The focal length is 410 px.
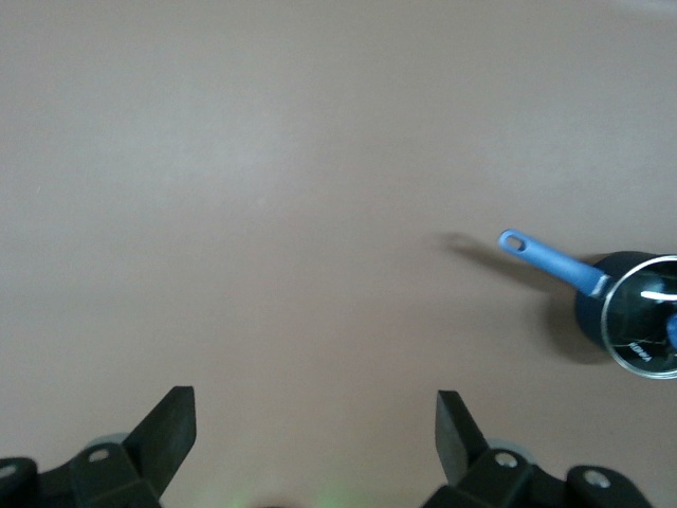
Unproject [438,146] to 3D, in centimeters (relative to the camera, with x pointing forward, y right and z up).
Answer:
(60.9, 14.4, 16.7)

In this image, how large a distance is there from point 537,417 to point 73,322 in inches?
30.63

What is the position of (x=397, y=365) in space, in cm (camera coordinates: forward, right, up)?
(66.2, 8.9, -17.3)

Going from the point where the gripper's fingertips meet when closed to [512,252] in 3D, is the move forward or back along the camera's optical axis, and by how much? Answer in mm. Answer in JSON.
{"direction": "forward", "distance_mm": 367}

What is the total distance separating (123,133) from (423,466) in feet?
2.358

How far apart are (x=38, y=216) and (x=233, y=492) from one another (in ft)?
1.830

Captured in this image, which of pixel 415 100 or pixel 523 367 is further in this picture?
pixel 523 367

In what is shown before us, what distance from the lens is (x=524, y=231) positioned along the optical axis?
0.623m

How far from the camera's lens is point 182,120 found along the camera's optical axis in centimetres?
61.4

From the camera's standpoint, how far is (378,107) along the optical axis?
60.3 centimetres

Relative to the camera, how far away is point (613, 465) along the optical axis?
0.677m

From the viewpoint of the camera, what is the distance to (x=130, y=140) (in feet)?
2.036

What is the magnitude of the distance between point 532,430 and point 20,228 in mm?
890

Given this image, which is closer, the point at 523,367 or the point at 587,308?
the point at 587,308

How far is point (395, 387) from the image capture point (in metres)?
0.667

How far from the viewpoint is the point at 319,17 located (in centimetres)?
58.8

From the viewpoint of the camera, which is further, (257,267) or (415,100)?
(257,267)

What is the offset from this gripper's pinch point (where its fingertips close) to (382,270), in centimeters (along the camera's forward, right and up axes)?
(47.5, 7.3, 4.4)

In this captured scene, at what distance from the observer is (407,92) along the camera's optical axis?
1.966 feet

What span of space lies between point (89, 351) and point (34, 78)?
431 millimetres

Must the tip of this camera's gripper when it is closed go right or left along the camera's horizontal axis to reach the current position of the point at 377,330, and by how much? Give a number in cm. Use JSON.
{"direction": "right", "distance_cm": 6.6}

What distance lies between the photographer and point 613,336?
591 millimetres

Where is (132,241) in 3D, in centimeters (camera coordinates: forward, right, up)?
(64.4, -33.0, 2.6)

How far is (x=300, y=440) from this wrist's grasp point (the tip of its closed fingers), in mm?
578

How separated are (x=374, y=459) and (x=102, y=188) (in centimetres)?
62.2
